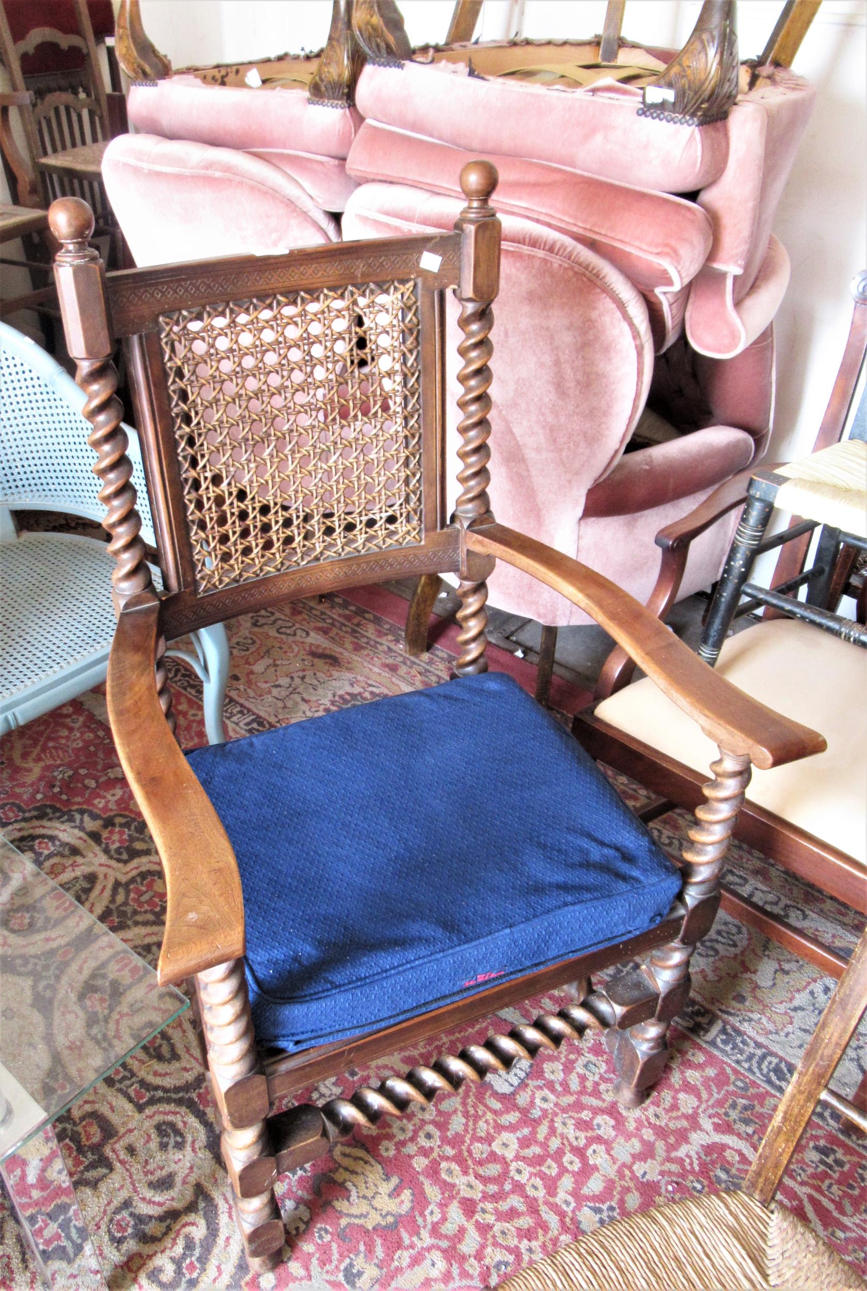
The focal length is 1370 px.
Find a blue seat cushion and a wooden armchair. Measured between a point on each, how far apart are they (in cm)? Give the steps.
Blue seat cushion: pixel (422, 855), depth ≈ 144.3 cm
Wooden armchair: pixel (383, 789), depth ≈ 151.4 cm
Gap in the image plane ≈ 7.6 cm
Depth gap = 151.4 - 144.3 = 7.1 cm
Distance = √(gap in the image plane² + depth gap²) = √(7.6² + 7.1²) = 10.4 cm
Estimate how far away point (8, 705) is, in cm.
174.5
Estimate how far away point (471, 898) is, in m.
1.401
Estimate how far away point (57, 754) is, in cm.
225.0
